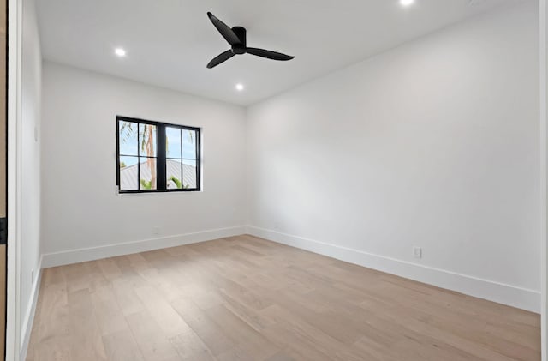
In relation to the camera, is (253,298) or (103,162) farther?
(103,162)

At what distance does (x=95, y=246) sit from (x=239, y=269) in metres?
2.14

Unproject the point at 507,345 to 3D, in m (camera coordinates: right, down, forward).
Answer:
(1.60, 1.14, 1.79)

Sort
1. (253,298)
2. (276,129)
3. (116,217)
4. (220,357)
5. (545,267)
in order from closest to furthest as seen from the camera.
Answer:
(545,267) < (220,357) < (253,298) < (116,217) < (276,129)

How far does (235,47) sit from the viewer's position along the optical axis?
8.79 feet

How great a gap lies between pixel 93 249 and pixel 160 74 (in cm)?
268

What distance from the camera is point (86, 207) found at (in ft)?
12.0

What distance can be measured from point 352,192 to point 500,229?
5.17 feet

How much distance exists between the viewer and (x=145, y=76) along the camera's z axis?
392 cm

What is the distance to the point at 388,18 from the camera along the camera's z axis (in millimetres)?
2582

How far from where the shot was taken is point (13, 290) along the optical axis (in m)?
1.09

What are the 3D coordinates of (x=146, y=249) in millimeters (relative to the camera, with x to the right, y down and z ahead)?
(-2017, 1100, 4145)

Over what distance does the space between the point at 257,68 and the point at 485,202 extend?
10.2 feet

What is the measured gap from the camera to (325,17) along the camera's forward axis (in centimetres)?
258

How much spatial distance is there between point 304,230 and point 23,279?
131 inches

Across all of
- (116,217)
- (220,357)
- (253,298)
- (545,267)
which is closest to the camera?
(545,267)

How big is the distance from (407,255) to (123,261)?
3673mm

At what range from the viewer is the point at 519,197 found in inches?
92.0

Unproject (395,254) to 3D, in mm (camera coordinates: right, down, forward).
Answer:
(1456, 885, 3141)

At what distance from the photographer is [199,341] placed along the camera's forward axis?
6.03 ft

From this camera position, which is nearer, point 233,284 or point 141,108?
point 233,284

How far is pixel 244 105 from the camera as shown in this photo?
5387 mm
